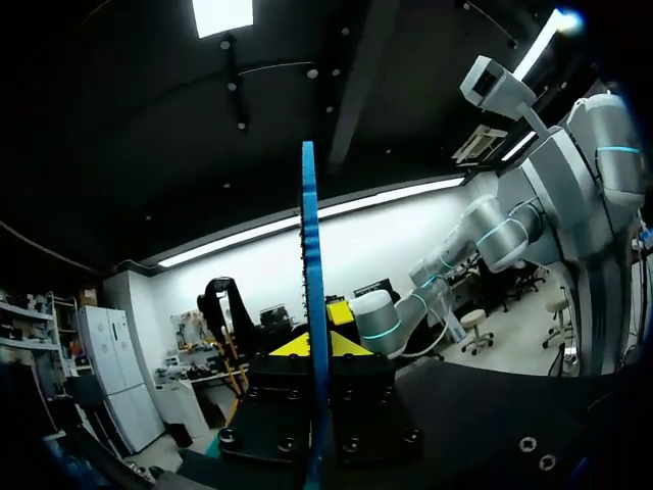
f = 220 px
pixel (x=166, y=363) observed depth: 234 cm
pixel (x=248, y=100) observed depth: 172 cm
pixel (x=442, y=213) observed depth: 399 cm
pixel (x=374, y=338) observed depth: 47 cm
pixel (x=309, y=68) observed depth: 157 cm
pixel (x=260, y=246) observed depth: 330 cm
